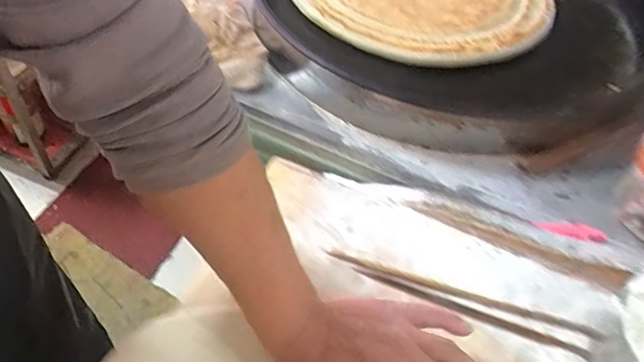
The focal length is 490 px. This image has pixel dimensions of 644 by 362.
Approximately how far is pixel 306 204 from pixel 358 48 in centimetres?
24.6

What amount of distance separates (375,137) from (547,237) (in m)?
0.199

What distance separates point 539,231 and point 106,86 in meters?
0.407

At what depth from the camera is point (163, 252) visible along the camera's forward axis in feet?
4.486

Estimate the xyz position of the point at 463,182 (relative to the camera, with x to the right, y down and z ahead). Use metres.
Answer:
(0.147, -0.001, 0.565)

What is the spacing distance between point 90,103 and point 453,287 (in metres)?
0.356

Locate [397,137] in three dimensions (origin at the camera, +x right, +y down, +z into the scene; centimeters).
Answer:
(8.5, -5.4, 60.7)

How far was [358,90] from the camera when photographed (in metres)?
0.556

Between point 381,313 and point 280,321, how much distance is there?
8.4 cm

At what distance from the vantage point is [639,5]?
718 millimetres

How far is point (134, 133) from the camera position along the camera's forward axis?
289 millimetres

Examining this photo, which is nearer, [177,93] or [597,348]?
[177,93]

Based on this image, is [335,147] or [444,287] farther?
[335,147]

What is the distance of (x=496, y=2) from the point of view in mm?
711

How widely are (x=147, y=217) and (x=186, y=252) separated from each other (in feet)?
0.544

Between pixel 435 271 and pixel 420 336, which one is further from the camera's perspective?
pixel 435 271

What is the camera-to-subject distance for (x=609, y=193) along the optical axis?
0.559m

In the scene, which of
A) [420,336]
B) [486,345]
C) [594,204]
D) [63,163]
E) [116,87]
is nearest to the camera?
[116,87]

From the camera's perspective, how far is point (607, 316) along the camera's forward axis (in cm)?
48.5

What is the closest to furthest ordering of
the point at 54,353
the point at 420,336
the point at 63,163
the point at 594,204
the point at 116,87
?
the point at 116,87, the point at 420,336, the point at 594,204, the point at 54,353, the point at 63,163

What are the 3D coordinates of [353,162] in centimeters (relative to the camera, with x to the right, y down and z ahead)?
(3.3, -2.3, 57.8)

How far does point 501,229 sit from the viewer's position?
0.503 meters

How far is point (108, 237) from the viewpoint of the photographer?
1.347 meters
